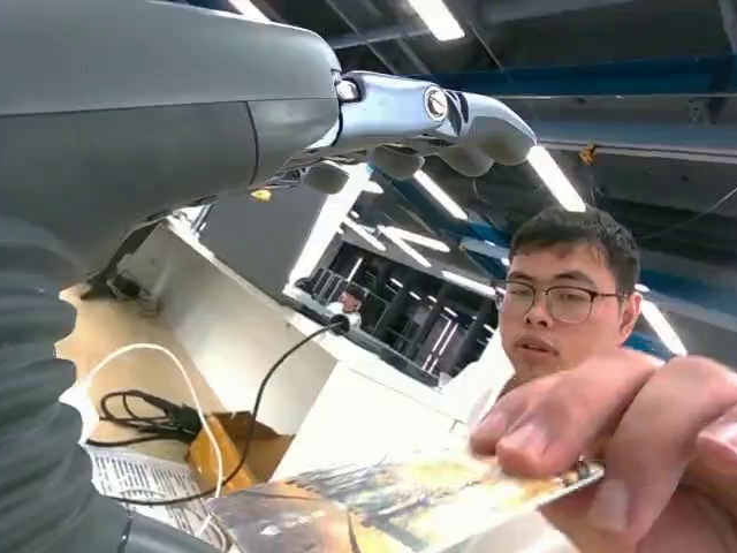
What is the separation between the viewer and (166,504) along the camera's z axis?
0.546 meters

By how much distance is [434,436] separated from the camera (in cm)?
55.9

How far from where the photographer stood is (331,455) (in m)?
0.499

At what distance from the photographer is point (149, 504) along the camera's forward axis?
0.531 meters
